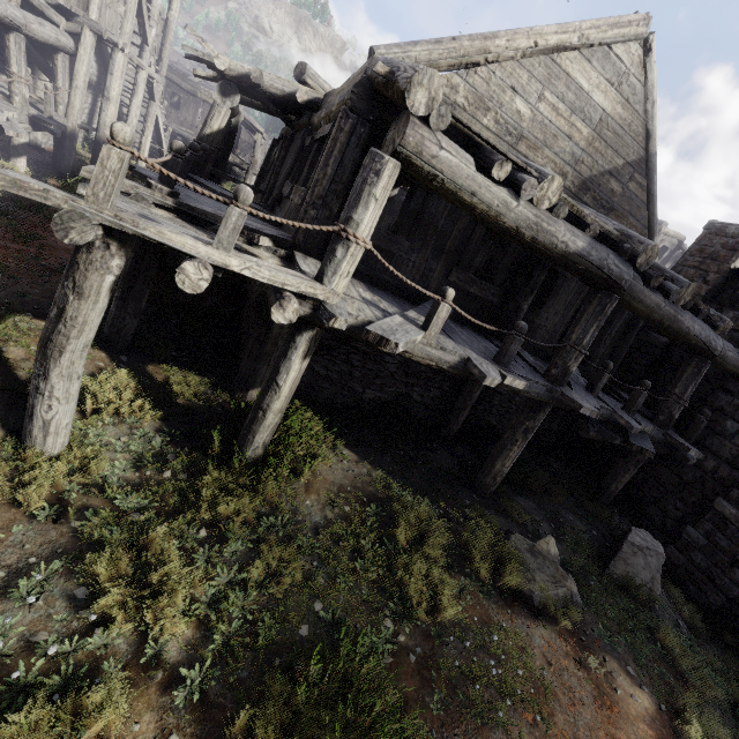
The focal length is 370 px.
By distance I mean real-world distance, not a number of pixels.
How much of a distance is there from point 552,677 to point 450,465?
13.2ft

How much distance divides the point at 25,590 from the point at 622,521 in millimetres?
11355

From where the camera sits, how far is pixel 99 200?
350 cm

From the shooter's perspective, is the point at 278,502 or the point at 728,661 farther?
the point at 728,661

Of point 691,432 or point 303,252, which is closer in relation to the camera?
point 303,252

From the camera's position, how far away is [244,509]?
4750 mm

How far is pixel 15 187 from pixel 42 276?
4.48m

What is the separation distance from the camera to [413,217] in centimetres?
678

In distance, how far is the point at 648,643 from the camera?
5.72 m

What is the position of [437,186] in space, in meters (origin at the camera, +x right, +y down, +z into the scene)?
(0.84, -2.28, 4.61)

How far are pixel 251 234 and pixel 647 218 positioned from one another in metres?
9.05

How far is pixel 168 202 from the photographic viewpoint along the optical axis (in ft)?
17.4

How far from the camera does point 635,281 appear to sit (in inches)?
252

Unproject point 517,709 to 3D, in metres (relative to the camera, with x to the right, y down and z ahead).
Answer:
(1.57, 3.59, 3.90)

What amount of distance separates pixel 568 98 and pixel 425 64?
299cm

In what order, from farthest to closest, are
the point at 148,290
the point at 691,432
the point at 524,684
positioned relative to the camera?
the point at 691,432, the point at 148,290, the point at 524,684

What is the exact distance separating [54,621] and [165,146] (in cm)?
2579

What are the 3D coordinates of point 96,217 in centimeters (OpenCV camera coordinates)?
(-250, -139, 339)

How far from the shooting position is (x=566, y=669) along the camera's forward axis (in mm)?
4508

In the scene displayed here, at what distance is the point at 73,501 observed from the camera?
411 cm

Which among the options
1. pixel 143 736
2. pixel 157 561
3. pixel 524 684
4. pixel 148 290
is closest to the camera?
pixel 143 736

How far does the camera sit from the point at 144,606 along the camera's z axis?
3.51 meters

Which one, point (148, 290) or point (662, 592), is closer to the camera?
point (148, 290)
